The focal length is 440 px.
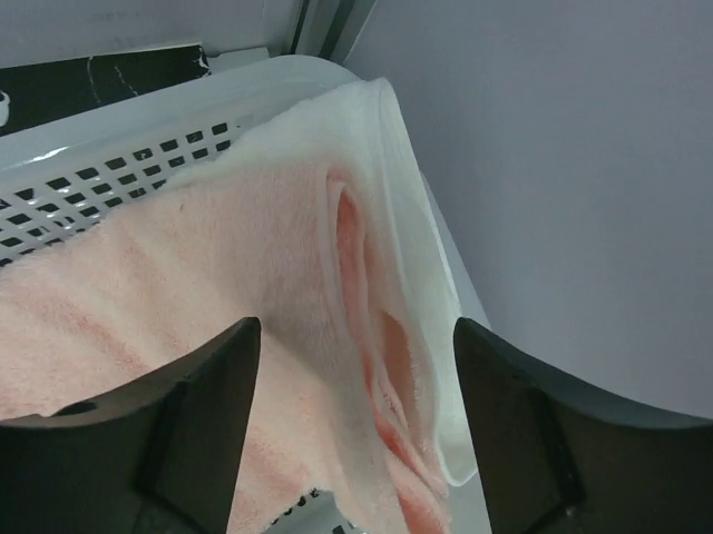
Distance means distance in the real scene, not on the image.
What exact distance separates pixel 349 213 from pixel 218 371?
6.9cm

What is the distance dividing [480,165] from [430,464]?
0.127m

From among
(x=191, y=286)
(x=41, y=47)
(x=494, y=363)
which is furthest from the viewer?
(x=41, y=47)

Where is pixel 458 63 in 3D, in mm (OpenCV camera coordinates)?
(42, -90, 188)

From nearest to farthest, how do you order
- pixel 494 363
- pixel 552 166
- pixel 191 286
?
pixel 494 363
pixel 552 166
pixel 191 286

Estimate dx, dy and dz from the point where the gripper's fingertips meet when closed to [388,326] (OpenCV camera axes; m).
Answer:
(0.011, 0.000, 0.004)

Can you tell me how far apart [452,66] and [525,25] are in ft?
0.155

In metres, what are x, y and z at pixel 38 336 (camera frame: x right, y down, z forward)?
(-0.138, 0.028, 0.185)

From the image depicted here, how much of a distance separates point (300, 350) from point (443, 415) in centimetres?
5.7

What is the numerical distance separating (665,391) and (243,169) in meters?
0.166

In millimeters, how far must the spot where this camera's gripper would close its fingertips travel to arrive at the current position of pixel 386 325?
12

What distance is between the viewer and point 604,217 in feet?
0.472

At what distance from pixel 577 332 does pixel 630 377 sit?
0.025 metres

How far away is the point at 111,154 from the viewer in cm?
16.2

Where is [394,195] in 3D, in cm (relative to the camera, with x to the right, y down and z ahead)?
(1.1, -2.6, 14.6)

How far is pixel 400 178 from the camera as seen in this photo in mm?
147

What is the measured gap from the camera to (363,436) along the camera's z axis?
5.95 inches

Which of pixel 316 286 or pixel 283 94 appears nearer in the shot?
pixel 316 286

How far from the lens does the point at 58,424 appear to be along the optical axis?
0.055 meters

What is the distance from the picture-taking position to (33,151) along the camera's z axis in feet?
0.487

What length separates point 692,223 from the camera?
0.388 feet

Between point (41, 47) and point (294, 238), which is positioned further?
point (41, 47)

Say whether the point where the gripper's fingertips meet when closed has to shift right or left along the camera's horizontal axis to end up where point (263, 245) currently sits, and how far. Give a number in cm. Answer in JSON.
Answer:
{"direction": "left", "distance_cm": 3.4}

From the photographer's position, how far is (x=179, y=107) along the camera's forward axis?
16.9cm

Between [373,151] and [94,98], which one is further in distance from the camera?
[94,98]

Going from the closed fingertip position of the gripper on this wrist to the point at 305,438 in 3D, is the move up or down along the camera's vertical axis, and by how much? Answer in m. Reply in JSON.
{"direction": "down", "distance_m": 0.048}

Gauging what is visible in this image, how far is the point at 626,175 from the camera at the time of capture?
13.2cm
